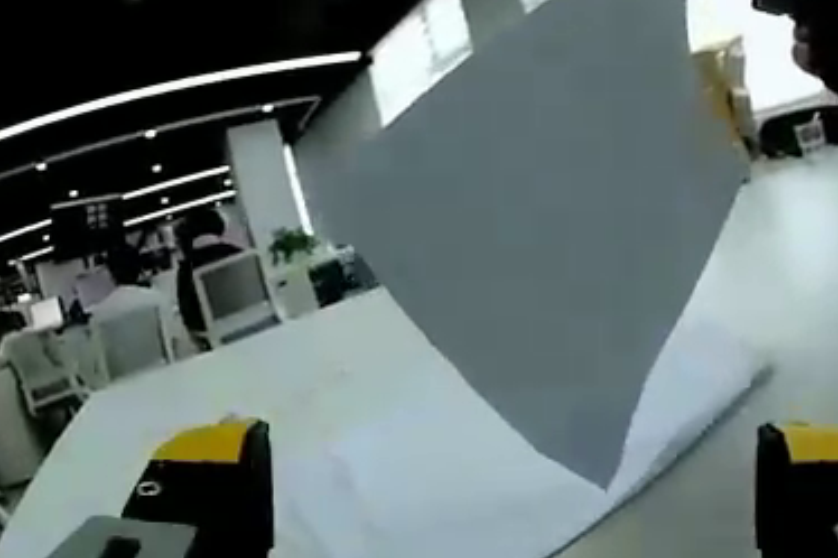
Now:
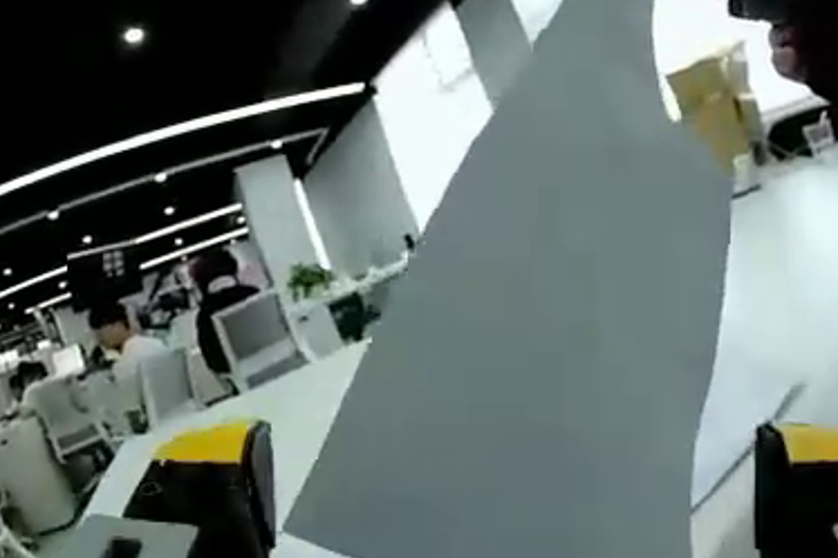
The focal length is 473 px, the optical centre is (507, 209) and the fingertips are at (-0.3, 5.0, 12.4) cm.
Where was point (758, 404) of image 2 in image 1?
[725, 389]
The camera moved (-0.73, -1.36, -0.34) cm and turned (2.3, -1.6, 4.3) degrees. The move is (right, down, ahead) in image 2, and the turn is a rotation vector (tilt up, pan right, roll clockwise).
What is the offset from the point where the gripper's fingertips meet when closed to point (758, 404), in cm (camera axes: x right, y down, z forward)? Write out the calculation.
Match in image 1: (725, 389)
Lens distortion: too large to triangulate
Depth by eye ~ 29.3 cm
Right of the camera ~ 18.6 cm
Down from the camera ~ 14.4 cm
Offset = (right, down, depth) - fingertips = (18.6, 14.4, 29.3) - (-0.3, 5.0, 12.4) = (18.9, 9.4, 16.9) cm
If I closed now, would that point be between the fingertips? no
